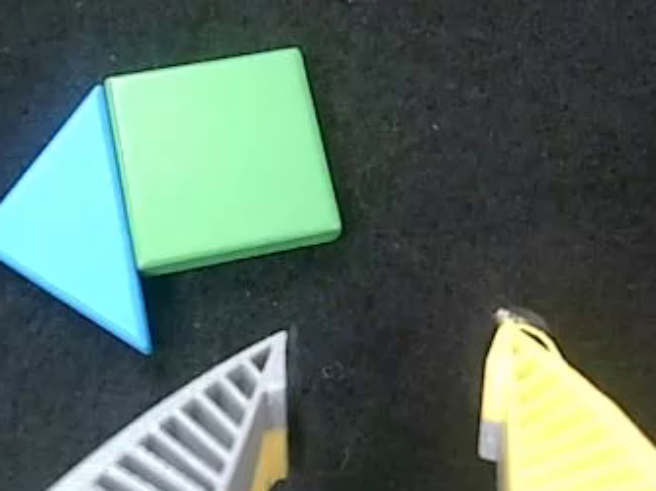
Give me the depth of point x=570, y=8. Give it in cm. Looks like 18 cm.
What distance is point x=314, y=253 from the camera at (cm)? Point x=314, y=253 sits about 16 cm away.
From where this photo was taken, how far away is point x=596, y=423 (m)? About 0.11 m from the camera.
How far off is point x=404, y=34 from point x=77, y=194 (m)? It's about 0.07 m.
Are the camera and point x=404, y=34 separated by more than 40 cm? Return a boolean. False
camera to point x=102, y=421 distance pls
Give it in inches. Somewhere near 6 in.
